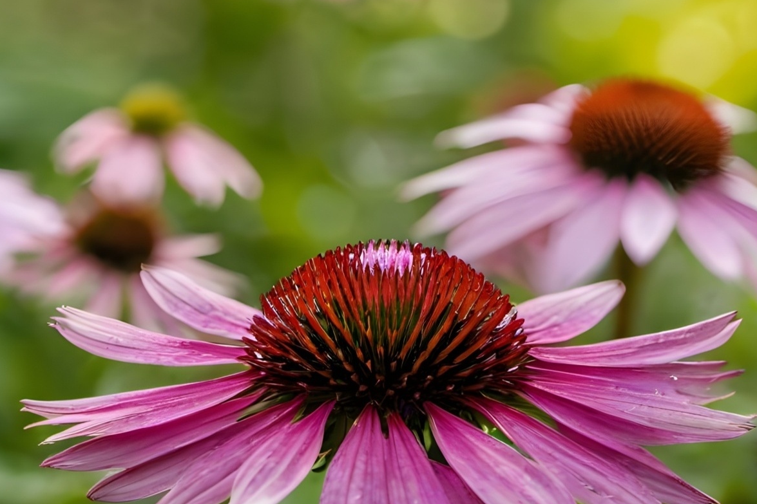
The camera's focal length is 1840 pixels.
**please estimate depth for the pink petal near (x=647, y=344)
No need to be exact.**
26 cm

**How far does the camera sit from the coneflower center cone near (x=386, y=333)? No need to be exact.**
26 cm

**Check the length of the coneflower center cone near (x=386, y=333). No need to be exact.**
4 cm

